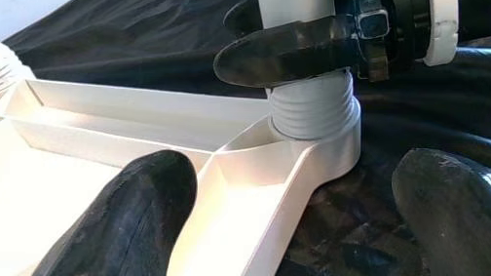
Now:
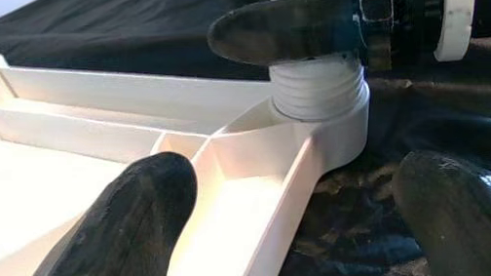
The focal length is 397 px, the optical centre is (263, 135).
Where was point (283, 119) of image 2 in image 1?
[280, 137]
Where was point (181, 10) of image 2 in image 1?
[198, 15]
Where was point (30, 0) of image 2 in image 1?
[57, 5]
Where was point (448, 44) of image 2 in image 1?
moved
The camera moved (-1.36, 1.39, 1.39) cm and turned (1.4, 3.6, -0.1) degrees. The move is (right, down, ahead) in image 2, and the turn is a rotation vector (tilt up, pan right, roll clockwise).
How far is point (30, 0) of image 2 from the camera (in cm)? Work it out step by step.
In image 1: (57, 5)
Lens distortion: small
Corrected for the turn = (57, 5) rotated by (-1.4, -3.6, 0.1) degrees = (26, 11)
Shift in y = 11 − 0 = 11 px
Pixels from centre = 11 − 135 = -124 px
Depth = (focal length × move down − pixels from centre × move ahead) ÷ shift = (397 × 1.39 − (-124) × 1.39) ÷ 11 = (551.83 − (-172.36)) ÷ 11 = 724.19 ÷ 11 = 65.8 cm
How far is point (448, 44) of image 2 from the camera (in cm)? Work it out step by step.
In image 1: it moved, so can't triangulate
Depth ≈ 15.0 cm
